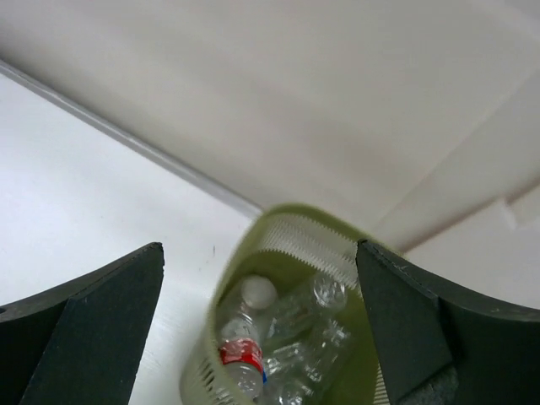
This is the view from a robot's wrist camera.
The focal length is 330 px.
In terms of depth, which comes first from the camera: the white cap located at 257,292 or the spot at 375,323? The spot at 375,323, I think.
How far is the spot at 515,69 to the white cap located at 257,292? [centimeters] About 46.7 centimeters apart.
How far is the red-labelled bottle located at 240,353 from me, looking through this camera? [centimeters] The red-labelled bottle located at 240,353 sits about 42.4 centimeters away.
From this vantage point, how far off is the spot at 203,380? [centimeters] Approximately 31.4 centimeters.
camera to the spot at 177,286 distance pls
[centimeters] Looks like 59.5 centimeters.
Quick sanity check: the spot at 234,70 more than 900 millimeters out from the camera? No
